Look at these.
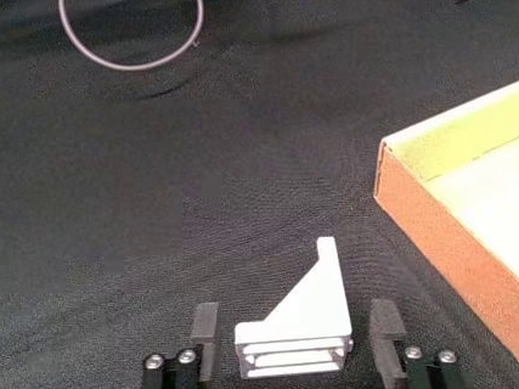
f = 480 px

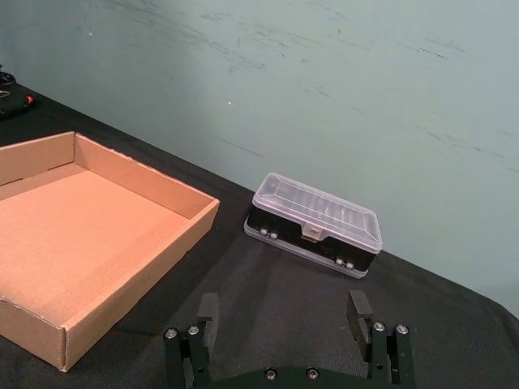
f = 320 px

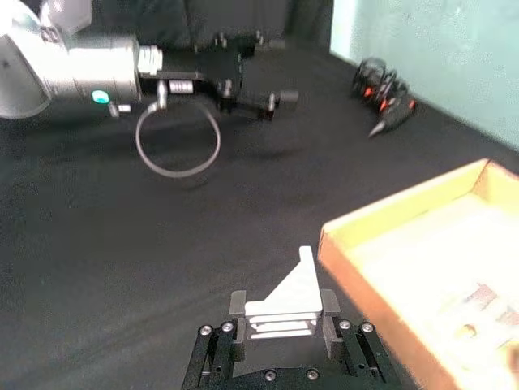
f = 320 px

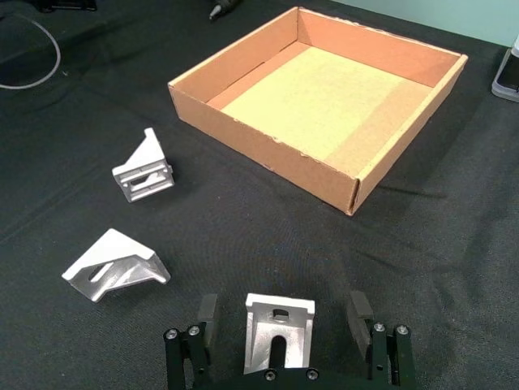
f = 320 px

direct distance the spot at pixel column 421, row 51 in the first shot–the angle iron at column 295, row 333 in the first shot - 241 millimetres
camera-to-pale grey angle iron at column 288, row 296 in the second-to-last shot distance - 149 millimetres
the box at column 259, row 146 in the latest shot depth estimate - 261 millimetres
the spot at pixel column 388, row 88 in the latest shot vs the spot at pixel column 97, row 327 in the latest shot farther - the spot at pixel column 388, row 88 in the latest shot
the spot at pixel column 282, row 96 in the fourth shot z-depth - 338 millimetres
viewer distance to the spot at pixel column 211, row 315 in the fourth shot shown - 143 millimetres
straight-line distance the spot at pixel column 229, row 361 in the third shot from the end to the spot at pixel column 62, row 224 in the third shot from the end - 199 millimetres
